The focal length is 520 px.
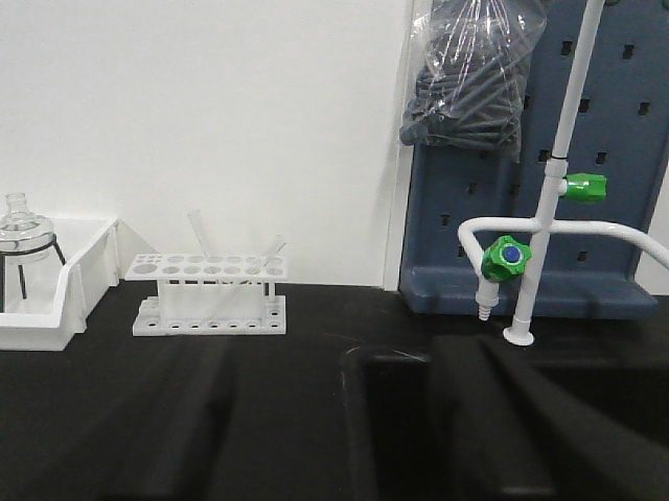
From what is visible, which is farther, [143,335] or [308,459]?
[143,335]

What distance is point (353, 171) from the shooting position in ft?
2.74

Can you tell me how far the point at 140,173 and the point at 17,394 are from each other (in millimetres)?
355

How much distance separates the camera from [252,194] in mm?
845

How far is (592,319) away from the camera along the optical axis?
84.4 centimetres

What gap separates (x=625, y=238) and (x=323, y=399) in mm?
455

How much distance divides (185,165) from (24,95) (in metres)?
0.25

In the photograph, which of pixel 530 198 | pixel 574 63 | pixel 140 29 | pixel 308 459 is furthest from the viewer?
pixel 530 198

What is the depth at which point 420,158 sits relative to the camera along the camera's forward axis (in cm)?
80.6

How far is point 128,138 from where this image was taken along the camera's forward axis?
0.80 meters

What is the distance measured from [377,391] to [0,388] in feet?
1.53

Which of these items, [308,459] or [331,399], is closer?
[308,459]

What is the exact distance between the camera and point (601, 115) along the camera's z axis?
31.30 inches

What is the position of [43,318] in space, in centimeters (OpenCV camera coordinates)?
(-36.9, 10.8, 66.2)

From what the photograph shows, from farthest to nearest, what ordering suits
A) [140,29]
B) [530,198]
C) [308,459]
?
[530,198] → [140,29] → [308,459]

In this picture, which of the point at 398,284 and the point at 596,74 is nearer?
the point at 596,74

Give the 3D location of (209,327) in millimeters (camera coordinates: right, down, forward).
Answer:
(-185, 139, 771)

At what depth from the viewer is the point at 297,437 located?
1.925 ft

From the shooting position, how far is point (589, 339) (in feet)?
2.63

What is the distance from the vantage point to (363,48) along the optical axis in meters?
0.76

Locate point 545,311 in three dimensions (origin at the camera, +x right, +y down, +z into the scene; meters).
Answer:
(0.335, 0.123, 0.826)

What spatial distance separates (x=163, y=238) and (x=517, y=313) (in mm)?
577

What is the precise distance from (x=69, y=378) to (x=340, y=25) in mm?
606
